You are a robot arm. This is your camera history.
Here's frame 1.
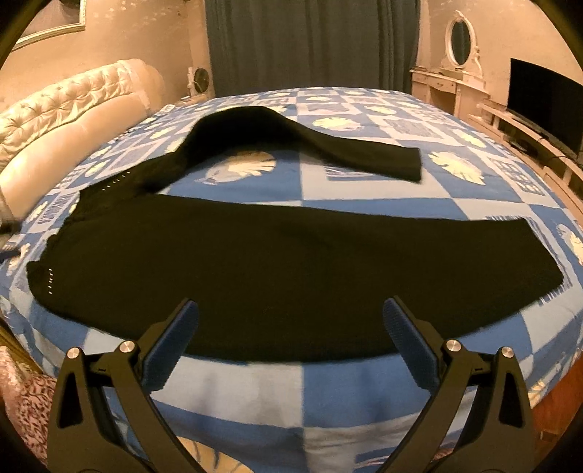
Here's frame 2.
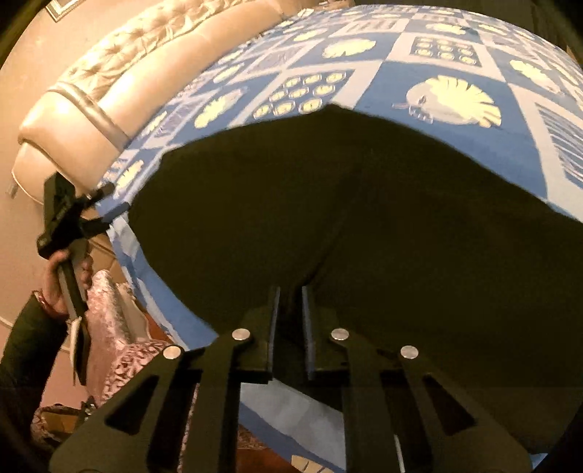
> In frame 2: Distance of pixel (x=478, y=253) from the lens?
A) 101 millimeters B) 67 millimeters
A)
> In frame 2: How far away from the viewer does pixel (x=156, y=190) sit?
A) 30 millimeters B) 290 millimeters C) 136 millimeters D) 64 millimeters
B)
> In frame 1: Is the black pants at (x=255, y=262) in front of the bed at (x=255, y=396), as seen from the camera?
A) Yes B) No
B)
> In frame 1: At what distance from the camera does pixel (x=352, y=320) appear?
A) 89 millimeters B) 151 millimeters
B)
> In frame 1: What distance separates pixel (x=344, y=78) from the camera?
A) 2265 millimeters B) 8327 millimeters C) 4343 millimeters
A)
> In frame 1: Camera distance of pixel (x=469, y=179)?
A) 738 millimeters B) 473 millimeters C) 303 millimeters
C)
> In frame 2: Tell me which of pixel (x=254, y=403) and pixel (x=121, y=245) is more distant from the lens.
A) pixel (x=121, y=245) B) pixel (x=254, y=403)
A)
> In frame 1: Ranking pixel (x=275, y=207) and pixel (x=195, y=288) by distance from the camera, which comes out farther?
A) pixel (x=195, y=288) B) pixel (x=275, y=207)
B)
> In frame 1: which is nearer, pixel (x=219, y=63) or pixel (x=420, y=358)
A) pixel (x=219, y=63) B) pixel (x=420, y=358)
B)
